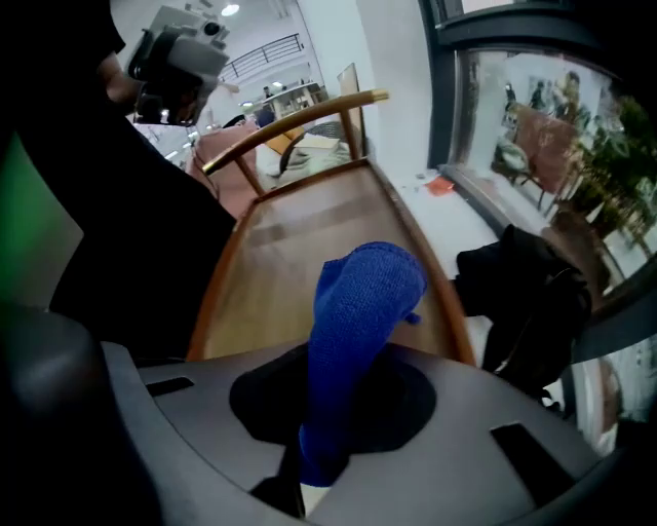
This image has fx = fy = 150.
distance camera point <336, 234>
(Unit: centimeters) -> 18.8 centimeters.
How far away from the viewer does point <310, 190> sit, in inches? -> 10.3 inches.
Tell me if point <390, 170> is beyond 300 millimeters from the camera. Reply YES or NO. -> YES.
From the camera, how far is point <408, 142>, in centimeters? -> 57.8 centimeters.
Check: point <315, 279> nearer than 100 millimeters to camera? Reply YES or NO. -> NO.
